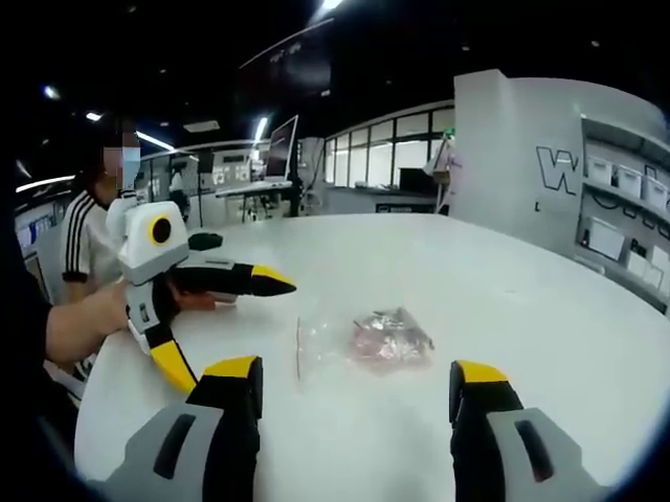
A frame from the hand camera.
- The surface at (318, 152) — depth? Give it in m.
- That's 5.229m.
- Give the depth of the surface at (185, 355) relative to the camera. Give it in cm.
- Looks like 16.2cm.
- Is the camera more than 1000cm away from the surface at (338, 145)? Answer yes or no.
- no
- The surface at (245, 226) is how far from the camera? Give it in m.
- That's 0.691m.
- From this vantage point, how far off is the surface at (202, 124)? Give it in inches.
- About 129.1in from the camera.
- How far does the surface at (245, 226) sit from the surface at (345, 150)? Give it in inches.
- That's roughly 223.7in.
